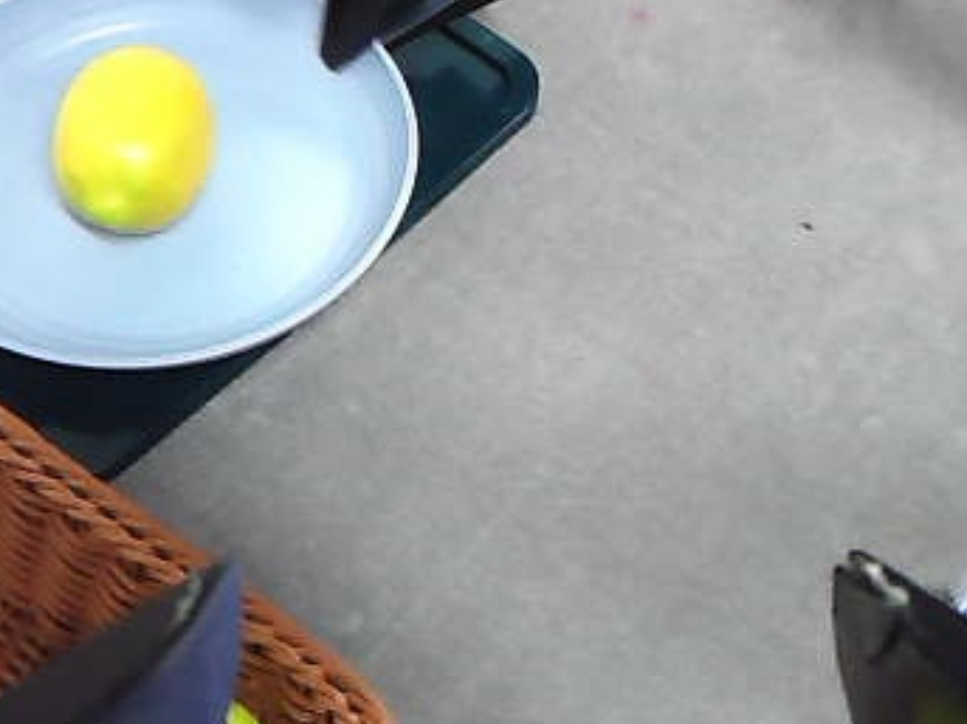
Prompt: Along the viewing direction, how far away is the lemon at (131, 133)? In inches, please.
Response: 18.6 inches.

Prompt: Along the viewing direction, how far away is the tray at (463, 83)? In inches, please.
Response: 22.0 inches.

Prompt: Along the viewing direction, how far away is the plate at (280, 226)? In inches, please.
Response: 20.1 inches.

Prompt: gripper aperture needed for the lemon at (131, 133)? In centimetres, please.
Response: 5.9 centimetres.

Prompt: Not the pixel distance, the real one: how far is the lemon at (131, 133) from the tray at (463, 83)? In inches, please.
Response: 5.9 inches.

